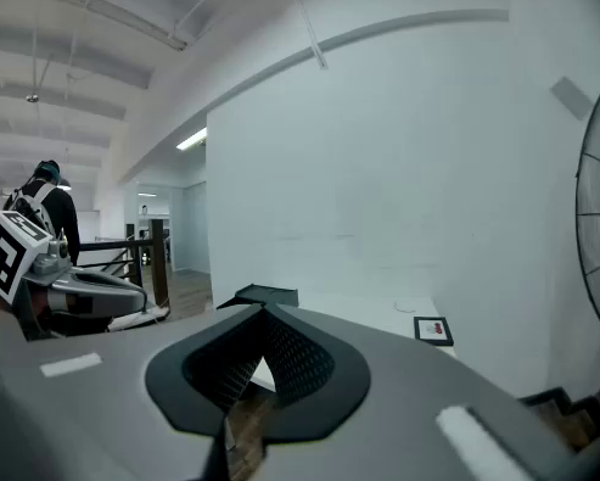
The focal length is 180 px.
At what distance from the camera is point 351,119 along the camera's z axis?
2.546 ft

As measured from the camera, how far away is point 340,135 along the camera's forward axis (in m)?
0.809

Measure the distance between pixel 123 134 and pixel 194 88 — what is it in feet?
8.793

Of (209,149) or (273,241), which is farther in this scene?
(209,149)

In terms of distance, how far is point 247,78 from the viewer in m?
0.910

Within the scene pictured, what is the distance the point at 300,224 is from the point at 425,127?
745mm

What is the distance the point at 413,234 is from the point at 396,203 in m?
0.146

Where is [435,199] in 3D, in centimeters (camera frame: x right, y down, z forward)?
(56.9, -15.5, 69.2)

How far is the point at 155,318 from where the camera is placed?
5.426 ft

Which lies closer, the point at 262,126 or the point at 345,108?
the point at 345,108

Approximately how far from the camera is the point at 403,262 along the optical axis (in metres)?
0.775

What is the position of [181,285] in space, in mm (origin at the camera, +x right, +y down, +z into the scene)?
(-2193, 919, 3038)

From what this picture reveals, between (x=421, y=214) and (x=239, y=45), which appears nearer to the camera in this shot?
(x=421, y=214)

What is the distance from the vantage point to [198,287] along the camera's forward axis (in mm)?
2957

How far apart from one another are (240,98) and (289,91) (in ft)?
1.333

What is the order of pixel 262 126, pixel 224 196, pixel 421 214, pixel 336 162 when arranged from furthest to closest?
pixel 224 196
pixel 262 126
pixel 336 162
pixel 421 214

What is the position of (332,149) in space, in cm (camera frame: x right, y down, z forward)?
(17.1, -43.7, 83.3)

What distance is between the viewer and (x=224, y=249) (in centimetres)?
118.7

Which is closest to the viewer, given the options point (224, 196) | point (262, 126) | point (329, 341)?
point (329, 341)

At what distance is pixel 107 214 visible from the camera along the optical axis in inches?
121.94

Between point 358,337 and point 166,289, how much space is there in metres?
2.502

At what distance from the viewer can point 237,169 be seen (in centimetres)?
107.8

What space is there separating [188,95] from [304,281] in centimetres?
188.5
